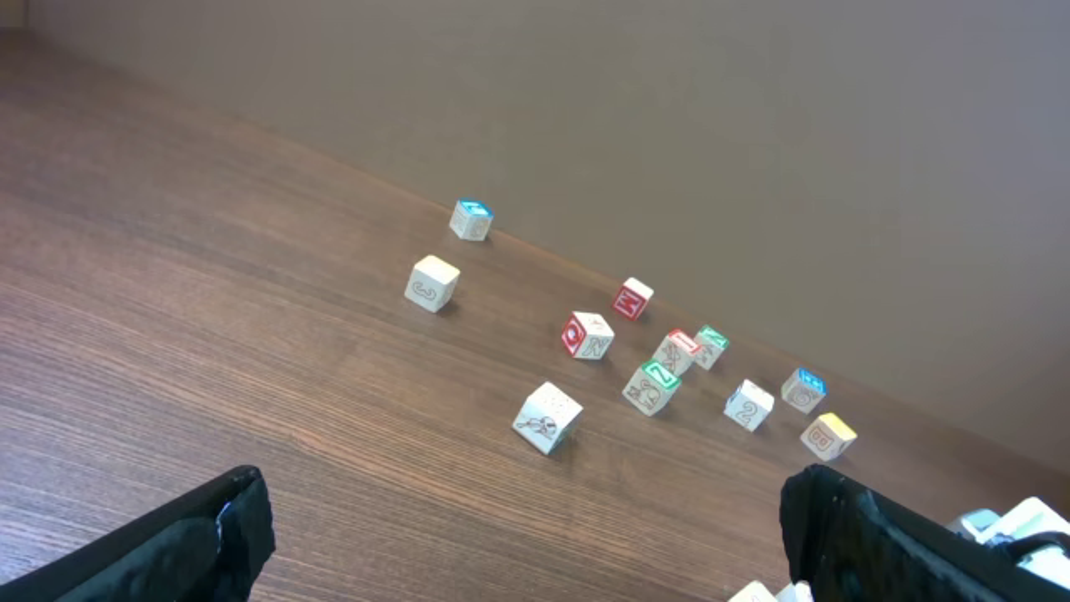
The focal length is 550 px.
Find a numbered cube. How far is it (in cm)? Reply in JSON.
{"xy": [547, 417], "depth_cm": 34.4}
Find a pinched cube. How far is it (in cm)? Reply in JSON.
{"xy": [589, 333], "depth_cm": 45.1}
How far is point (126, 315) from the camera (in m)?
0.304
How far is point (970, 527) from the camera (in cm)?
24.3
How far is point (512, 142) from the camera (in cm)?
57.4
